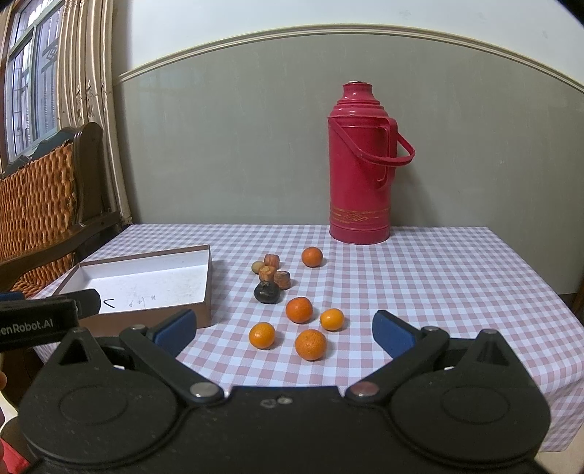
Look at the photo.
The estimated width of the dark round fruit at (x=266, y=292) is 41 millimetres.
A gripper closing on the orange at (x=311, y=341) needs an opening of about 39 millimetres.
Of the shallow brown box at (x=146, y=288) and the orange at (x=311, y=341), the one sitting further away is the shallow brown box.
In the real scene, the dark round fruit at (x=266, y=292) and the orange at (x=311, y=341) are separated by 141 millimetres, point to point.
